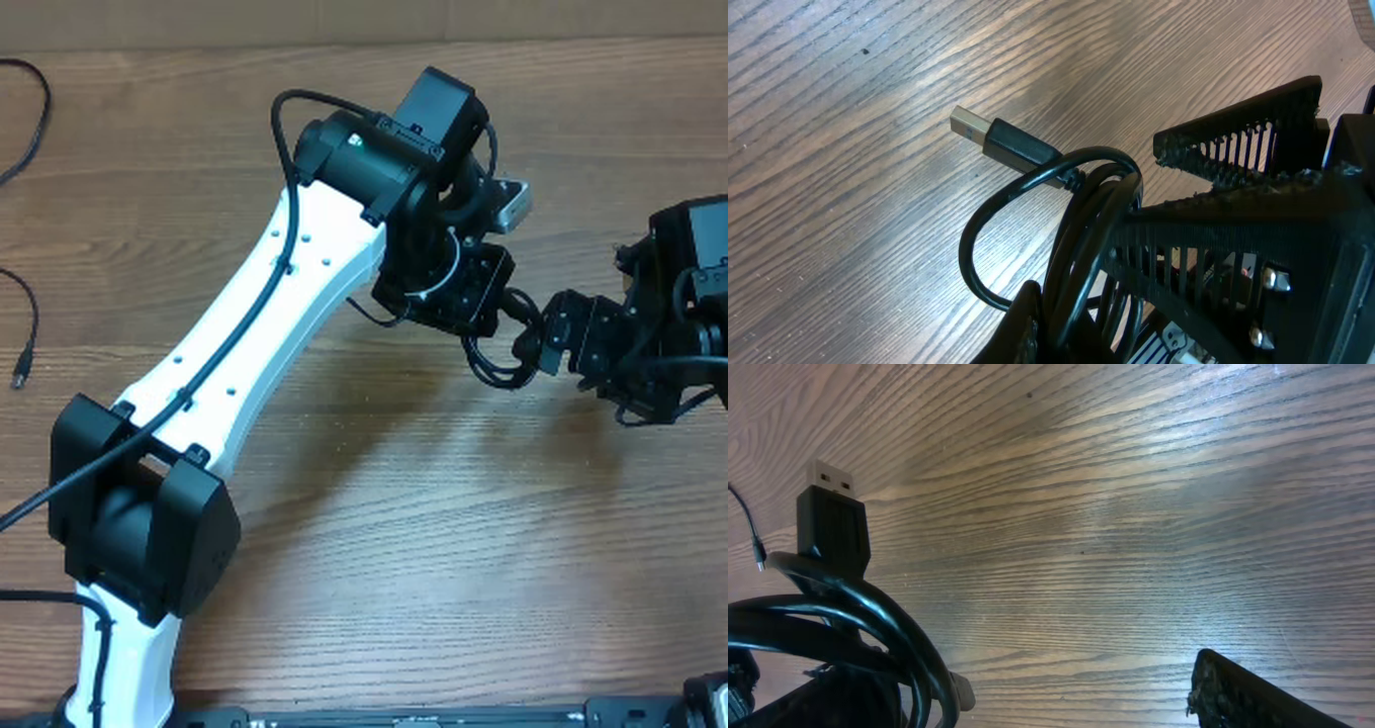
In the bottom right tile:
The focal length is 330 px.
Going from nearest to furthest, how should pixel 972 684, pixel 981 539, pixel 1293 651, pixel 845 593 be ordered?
pixel 845 593 → pixel 1293 651 → pixel 981 539 → pixel 972 684

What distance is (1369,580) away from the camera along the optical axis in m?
0.16

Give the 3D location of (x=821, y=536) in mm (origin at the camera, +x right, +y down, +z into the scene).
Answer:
(-64, -2, 91)

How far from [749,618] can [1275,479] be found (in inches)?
8.18

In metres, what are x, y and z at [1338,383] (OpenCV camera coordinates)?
(0.127, -0.071, 0.143)

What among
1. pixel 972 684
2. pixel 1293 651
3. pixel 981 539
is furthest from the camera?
pixel 972 684

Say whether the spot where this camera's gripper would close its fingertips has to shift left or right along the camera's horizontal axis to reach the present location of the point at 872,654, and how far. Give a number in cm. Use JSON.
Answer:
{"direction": "left", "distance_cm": 4.4}

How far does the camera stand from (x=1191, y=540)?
0.19 metres

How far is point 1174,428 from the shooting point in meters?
0.18

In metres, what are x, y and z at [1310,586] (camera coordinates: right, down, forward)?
(0.136, 0.022, 0.168)

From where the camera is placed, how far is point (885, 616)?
86 millimetres

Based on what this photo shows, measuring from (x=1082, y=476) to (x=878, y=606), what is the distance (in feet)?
0.50

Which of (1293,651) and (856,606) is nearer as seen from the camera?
(856,606)

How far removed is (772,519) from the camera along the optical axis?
1.379ft

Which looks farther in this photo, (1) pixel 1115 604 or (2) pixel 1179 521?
(1) pixel 1115 604

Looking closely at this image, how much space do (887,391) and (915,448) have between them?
0.05 metres

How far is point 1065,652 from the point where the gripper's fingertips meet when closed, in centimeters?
16.9

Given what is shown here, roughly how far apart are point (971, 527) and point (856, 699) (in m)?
0.20

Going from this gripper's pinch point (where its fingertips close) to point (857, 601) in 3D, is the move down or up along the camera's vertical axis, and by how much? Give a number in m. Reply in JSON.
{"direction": "up", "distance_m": 0.020}

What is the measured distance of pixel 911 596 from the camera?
1.075ft

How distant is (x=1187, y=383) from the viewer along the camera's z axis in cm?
16.9

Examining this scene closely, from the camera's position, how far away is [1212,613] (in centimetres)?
19.5

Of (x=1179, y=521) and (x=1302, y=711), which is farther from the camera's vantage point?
(x=1179, y=521)

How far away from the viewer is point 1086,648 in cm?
24.5

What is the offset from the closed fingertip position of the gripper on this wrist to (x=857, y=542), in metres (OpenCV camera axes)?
(-0.059, -0.035, 0.006)

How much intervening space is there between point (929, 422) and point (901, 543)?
0.12 meters

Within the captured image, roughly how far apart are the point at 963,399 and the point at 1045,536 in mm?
115
